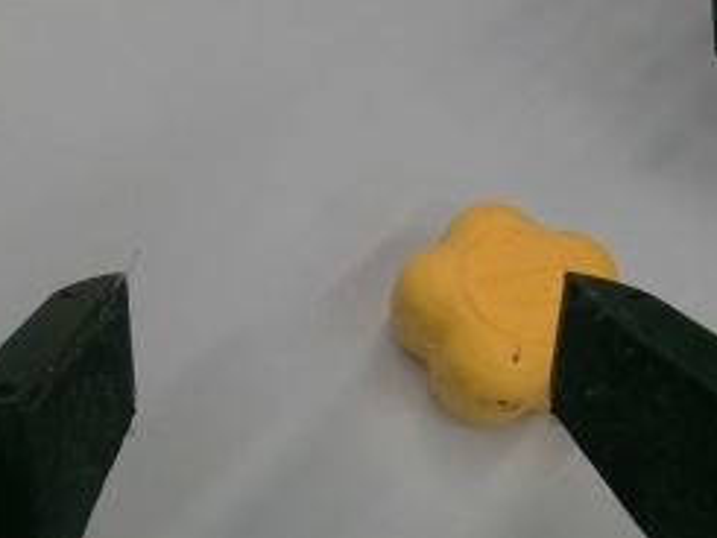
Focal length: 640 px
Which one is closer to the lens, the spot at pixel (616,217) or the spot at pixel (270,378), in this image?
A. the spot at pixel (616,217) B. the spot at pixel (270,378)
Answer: B
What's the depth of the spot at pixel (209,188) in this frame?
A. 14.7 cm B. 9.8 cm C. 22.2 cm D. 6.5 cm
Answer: C
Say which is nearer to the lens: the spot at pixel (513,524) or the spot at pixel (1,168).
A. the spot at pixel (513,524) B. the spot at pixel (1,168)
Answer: A
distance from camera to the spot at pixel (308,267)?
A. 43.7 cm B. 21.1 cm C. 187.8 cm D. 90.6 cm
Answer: B
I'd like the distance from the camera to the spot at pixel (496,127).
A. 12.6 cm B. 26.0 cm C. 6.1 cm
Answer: B
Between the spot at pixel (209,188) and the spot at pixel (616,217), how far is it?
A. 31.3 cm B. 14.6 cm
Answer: B
